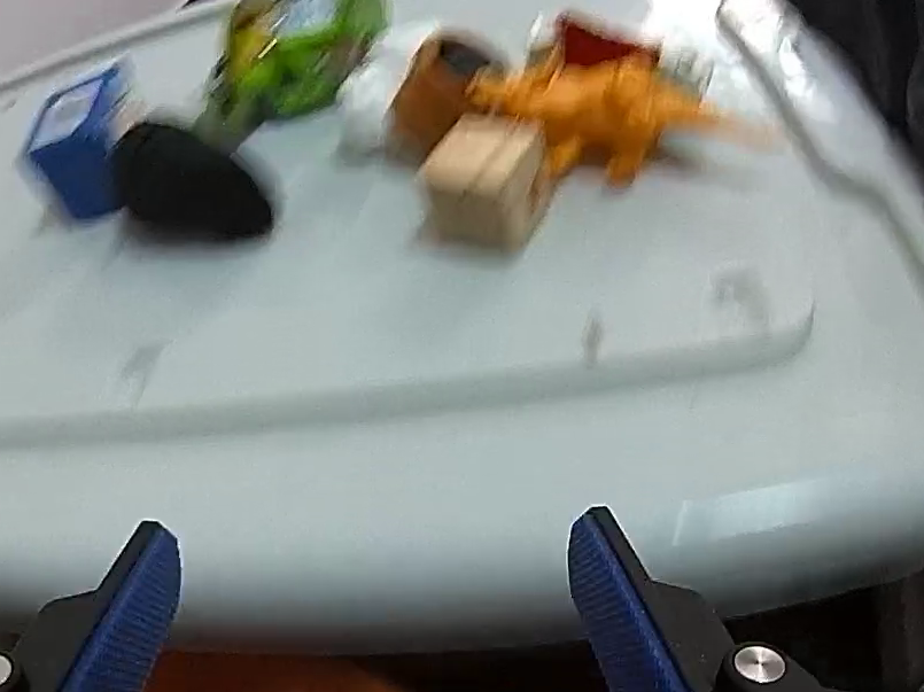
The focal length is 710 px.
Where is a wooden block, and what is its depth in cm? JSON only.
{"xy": [486, 186], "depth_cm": 23.9}
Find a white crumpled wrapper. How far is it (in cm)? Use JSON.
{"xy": [373, 99], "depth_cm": 31.1}
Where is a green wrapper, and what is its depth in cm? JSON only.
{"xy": [302, 43], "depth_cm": 33.5}
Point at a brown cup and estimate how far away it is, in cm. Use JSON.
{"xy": [440, 84], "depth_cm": 27.6}
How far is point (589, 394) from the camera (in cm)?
21.2
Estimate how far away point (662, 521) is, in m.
0.178
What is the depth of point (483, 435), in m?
0.212
